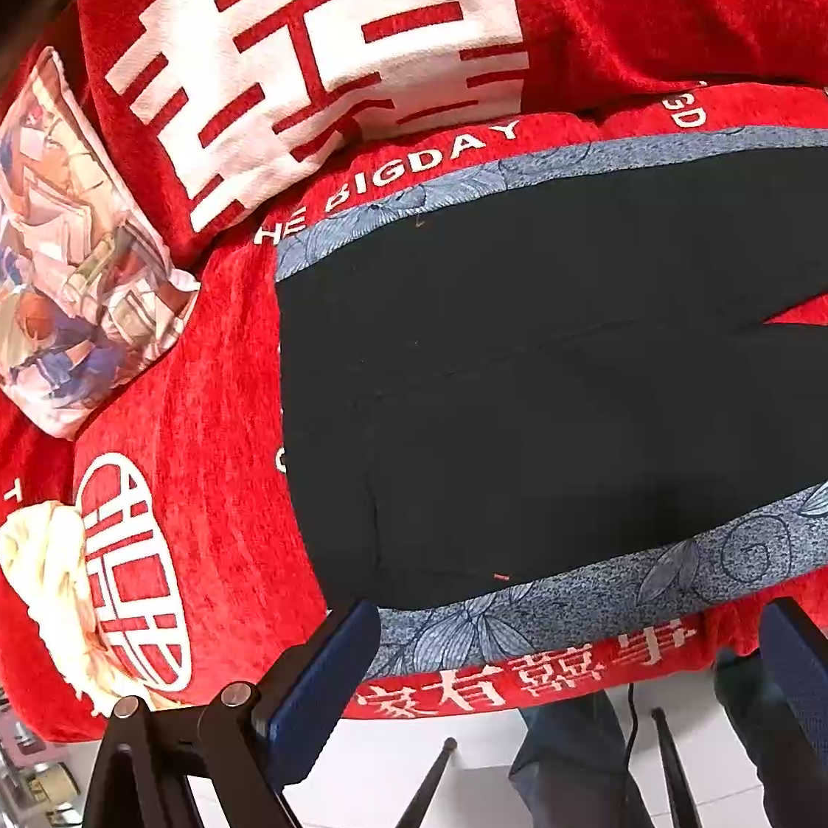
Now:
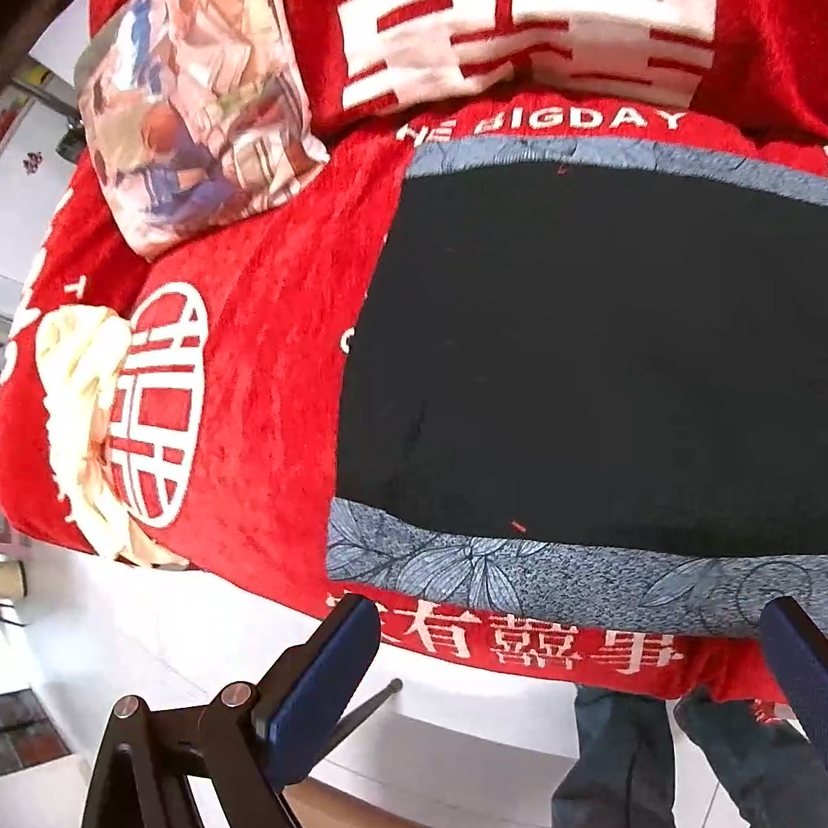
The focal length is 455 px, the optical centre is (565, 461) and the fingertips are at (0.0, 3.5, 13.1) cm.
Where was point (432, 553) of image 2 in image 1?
[435, 628]
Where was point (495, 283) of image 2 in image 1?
[394, 356]
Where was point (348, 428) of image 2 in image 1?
[312, 541]
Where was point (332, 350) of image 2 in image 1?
[270, 473]
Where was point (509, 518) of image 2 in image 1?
[491, 573]
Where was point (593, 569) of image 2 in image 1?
[582, 590]
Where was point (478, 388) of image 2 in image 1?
[416, 463]
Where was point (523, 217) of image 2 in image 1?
[398, 283]
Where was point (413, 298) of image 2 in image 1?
[325, 399]
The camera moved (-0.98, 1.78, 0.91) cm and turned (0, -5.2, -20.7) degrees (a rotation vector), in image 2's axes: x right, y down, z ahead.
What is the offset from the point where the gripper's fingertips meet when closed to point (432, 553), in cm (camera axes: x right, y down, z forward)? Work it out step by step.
In image 1: (435, 628)
Lens distortion: too large to triangulate
Estimated depth: about 25.8 cm
Right of the camera: about -7.9 cm
Down from the camera: about 5.4 cm
Offset = (right, down, depth) - fingertips = (-7.9, 5.4, 25.8) - (0.0, 3.5, 13.1) = (-7.9, 1.9, 12.7) cm
Would closing now pinch that exact spot? no
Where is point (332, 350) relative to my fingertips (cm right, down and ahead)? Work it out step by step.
In image 1: (270, 473)
Lens distortion: large, but it mostly cancels out here
Without the rotation = (270, 473) rotated by (0, 5.2, 20.7) degrees = (339, 380)
Shift in y = 380 - 350 = 30 px
Pixels from centre = 380 - 461 = -81 px
Depth = (focal length * move down - pixels from centre * move ahead) / shift = (455 * 1.78 - (-81) * 0.91) / 30 = (809.9 - (-73.71)) / 30 = 883.61 / 30 = 29.5 cm
Right of the camera: about -17.1 cm
Down from the camera: about -8.1 cm
Offset = (right, down, depth) - fingertips = (-17.1, -8.1, 29.5) - (0.0, 3.5, 13.1) = (-17.1, -11.6, 16.4) cm
Would closing now pinch that exact spot? no
